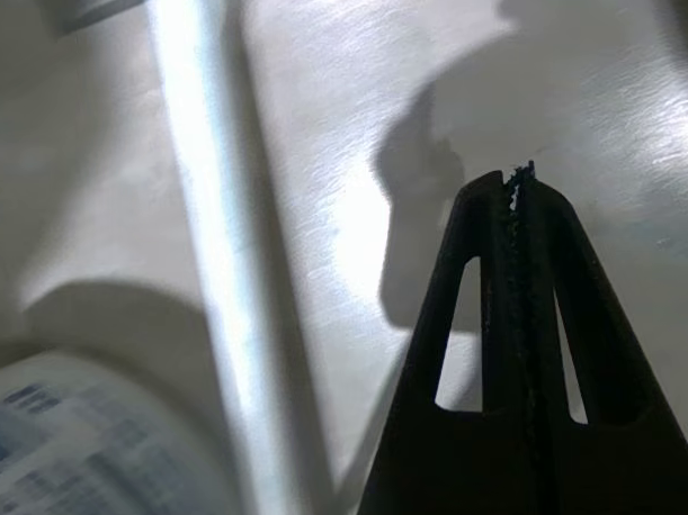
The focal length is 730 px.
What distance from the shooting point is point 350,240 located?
222mm

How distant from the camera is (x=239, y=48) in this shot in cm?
21.9

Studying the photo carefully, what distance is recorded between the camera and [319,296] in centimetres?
22.7

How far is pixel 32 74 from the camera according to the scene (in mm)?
234

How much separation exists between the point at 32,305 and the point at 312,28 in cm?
12.6

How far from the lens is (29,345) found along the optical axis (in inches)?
9.84

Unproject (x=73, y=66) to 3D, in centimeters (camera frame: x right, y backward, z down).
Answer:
(-8.1, -23.1, -5.8)

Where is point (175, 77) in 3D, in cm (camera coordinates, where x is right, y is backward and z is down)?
(-4.6, -20.6, -5.0)

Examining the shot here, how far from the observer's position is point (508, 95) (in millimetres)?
204

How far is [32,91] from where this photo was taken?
235 millimetres

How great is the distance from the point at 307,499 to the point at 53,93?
148 mm

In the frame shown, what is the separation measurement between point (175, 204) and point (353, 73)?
68 millimetres

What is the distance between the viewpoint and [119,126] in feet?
0.757

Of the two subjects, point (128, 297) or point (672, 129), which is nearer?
point (672, 129)

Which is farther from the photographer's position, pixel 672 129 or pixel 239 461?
pixel 239 461

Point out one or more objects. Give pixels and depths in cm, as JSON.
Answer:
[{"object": "slim white rod", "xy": [194, 166], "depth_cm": 20.6}]

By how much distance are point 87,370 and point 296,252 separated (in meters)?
0.071
